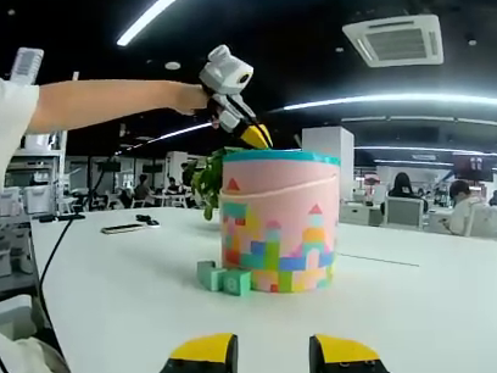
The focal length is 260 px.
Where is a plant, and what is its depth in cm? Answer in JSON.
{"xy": [208, 178], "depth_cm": 83.9}
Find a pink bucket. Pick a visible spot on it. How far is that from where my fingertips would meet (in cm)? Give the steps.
Where the fingertips would meet: at (283, 324), depth ≈ 12.8 cm
Pink bucket: at (278, 222), depth ≈ 35.1 cm
Ahead = object depth - fingertip depth = 35.1 - 12.8 = 22.3 cm
Right of the fingertips ≈ 1.0 cm
Down from the fingertips ≈ -5.2 cm
Straight-line distance = sqrt(ahead^2 + right^2 + down^2) = sqrt(22.3^2 + 1.0^2 + (-5.2)^2) = 22.9 cm
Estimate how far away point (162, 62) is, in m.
2.88
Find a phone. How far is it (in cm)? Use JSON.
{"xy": [123, 228], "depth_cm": 82.2}
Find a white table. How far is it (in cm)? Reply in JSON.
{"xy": [463, 312], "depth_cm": 25.0}
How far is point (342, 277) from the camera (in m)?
0.43
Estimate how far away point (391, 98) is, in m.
3.37
